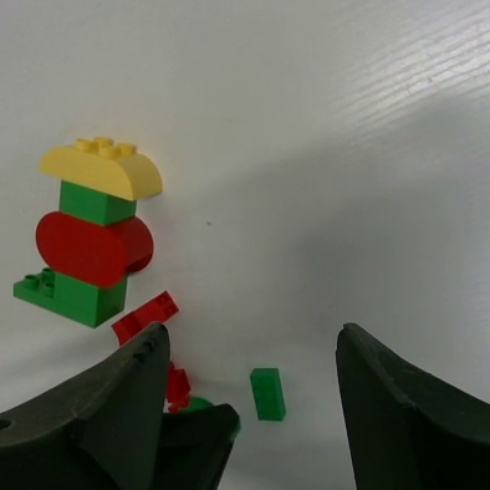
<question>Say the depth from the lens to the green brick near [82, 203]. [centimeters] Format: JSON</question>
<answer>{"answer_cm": 27.4}</answer>
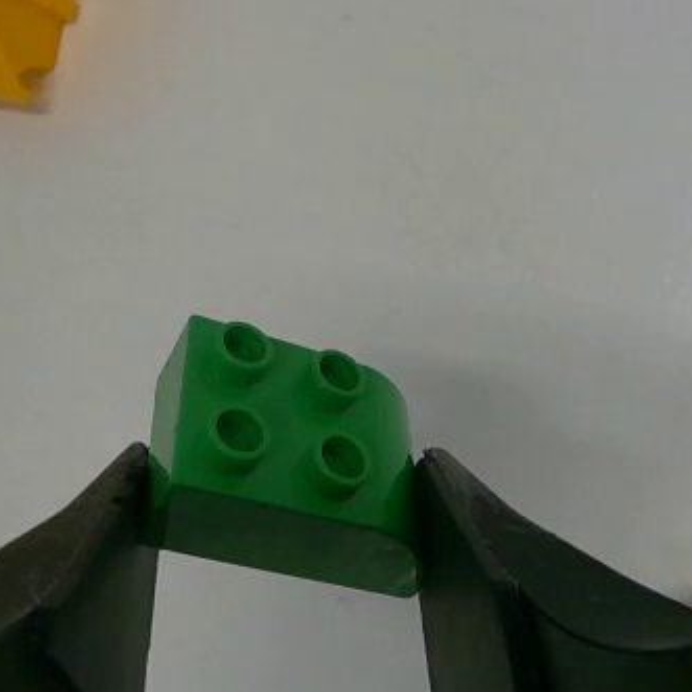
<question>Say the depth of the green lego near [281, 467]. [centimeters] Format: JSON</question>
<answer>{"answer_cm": 12.2}</answer>
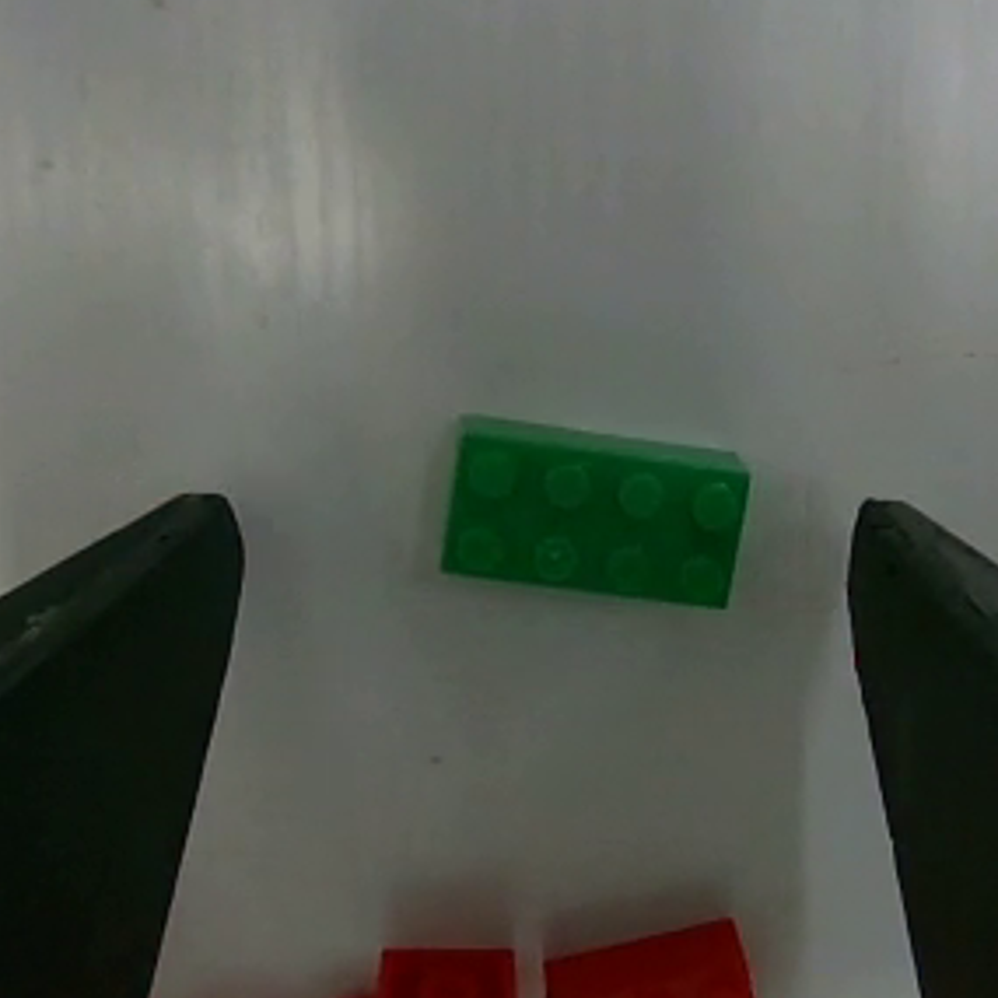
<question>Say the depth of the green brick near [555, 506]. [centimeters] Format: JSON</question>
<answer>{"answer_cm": 14.5}</answer>
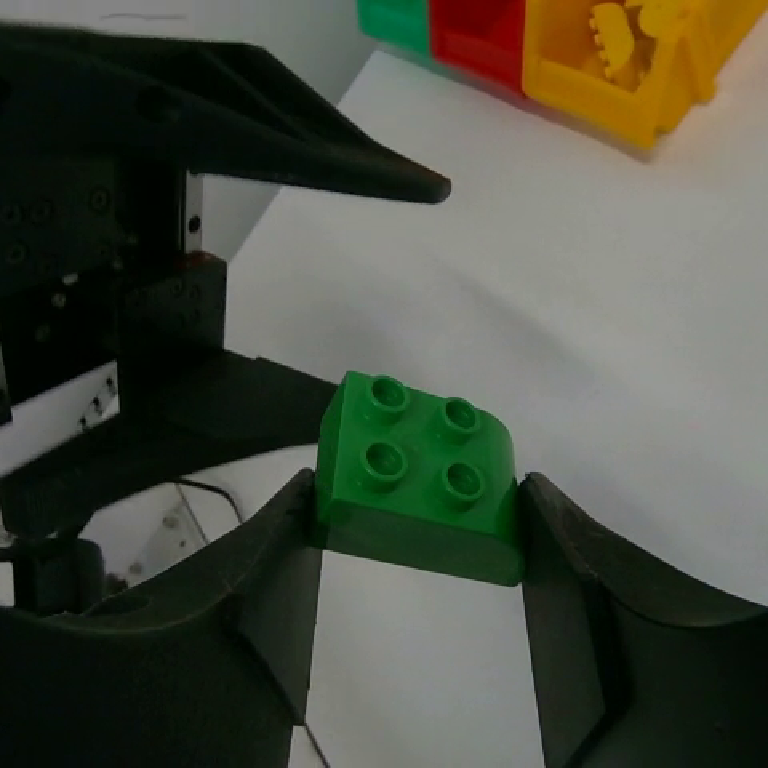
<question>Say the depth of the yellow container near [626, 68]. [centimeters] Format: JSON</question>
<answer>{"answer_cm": 41.8}</answer>
